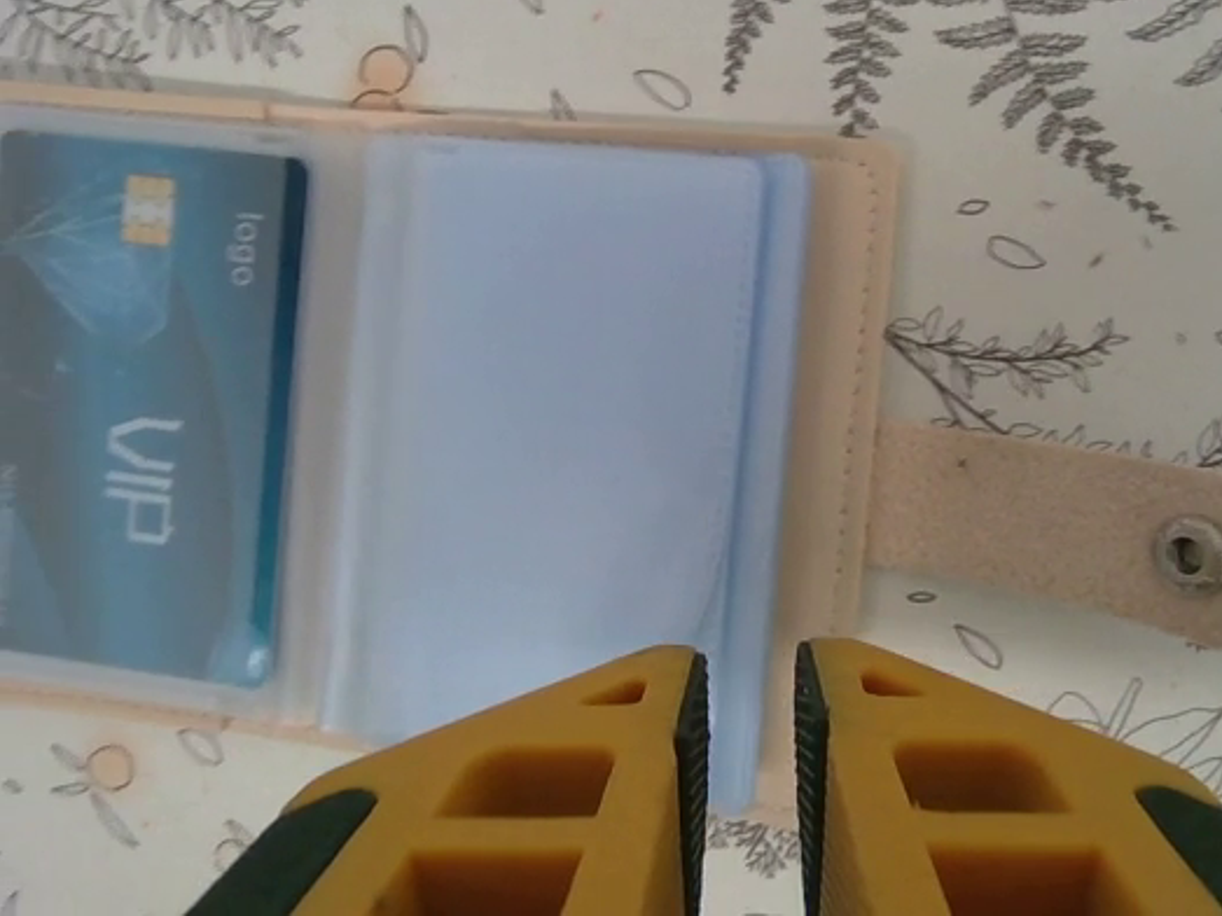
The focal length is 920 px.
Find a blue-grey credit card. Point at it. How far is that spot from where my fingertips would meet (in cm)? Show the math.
Where the fingertips would meet: at (753, 689), depth ≈ 9.4 cm
Blue-grey credit card: at (146, 255), depth ≈ 14.9 cm
Forward = object depth − fingertip depth = 14.9 − 9.4 = 5.5 cm
Right of the fingertips ≈ -9.9 cm
Down from the fingertips ≈ -5.0 cm
Total distance = √(forward² + right² + down²) = √(5.5² + (-9.9)² + (-5.0)²) = 12.4 cm
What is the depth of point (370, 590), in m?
0.151
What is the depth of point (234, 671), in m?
0.152
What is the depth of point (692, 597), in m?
0.144
